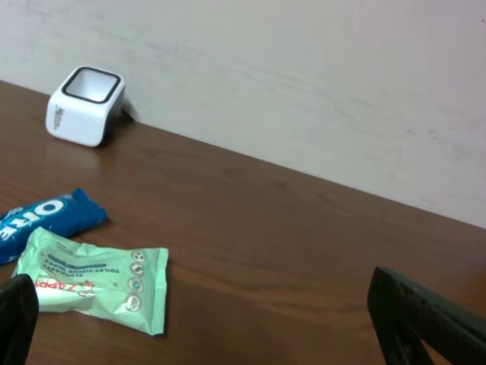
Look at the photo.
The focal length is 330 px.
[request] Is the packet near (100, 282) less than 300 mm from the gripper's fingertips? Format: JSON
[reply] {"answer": true}
